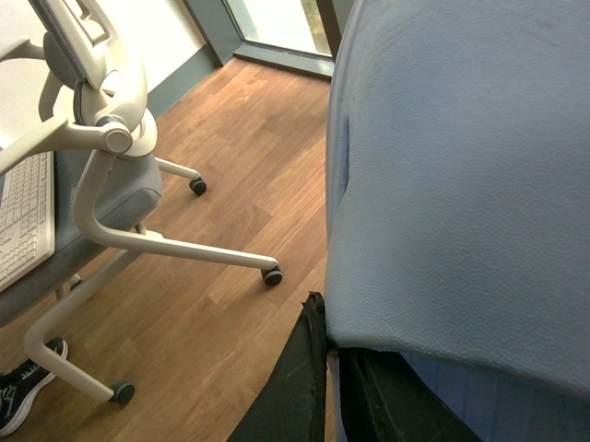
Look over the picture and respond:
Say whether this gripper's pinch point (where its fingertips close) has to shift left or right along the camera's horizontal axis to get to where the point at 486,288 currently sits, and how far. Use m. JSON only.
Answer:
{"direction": "right", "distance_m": 0.024}

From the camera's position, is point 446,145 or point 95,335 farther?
point 95,335

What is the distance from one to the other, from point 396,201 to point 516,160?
0.022 metres

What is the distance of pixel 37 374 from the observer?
95.5 centimetres

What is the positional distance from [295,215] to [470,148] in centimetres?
94.1

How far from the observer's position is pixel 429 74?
0.077 meters

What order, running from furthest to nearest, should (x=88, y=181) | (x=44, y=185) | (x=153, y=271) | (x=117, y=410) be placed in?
(x=153, y=271), (x=117, y=410), (x=44, y=185), (x=88, y=181)

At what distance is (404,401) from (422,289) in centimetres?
2.0

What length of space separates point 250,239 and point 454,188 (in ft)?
3.156

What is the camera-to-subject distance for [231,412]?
2.509ft

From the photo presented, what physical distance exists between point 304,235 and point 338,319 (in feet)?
2.900

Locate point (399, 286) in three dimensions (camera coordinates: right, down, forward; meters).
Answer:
(0.020, 0.012, 0.070)

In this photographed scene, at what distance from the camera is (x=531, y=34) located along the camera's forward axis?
0.224 ft

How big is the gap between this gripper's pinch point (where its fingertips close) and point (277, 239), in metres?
0.881

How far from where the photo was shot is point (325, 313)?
3.06 inches

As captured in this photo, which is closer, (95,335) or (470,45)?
(470,45)

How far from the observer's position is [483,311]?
0.062 metres

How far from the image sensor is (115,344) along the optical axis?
38.44 inches

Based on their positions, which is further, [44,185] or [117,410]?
[117,410]

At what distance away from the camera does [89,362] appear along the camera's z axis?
0.973 metres

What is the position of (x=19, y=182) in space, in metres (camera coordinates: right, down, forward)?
(-0.544, -0.086, 0.721)

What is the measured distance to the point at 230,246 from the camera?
1.028 meters

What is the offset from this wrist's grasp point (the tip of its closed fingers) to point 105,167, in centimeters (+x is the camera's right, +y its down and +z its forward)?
(-27.7, -10.5, 41.7)

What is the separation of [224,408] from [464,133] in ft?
2.737

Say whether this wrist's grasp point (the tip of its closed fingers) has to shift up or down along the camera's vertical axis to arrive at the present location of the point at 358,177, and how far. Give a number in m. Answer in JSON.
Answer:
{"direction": "up", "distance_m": 0.032}

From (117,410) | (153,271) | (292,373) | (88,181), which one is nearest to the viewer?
(292,373)

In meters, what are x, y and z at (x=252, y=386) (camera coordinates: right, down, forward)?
(-0.090, 0.341, 0.779)
